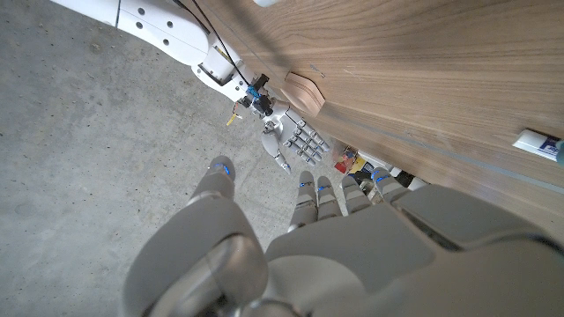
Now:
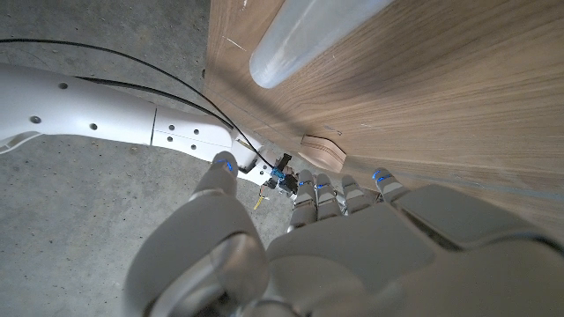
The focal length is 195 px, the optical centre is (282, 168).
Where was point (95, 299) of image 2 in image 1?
[62, 199]
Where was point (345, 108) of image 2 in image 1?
[331, 49]
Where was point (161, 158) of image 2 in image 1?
[130, 65]
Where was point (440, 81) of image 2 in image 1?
[412, 39]
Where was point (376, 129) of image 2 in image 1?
[355, 78]
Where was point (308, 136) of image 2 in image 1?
[293, 74]
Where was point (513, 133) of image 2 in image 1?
[452, 100]
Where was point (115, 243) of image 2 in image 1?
[80, 148]
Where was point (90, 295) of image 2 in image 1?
[55, 194]
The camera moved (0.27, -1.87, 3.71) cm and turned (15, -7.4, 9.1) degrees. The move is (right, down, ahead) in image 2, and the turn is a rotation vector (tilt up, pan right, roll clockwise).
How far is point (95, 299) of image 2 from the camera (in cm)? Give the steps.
In image 1: (62, 199)
Lens distortion: small, but non-square pixels can throw off triangulation
Estimated depth ≈ 69.2 cm
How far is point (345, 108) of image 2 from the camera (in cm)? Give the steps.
In image 1: (331, 49)
Lens distortion: small, but non-square pixels can throw off triangulation
Estimated depth ≈ 30.2 cm
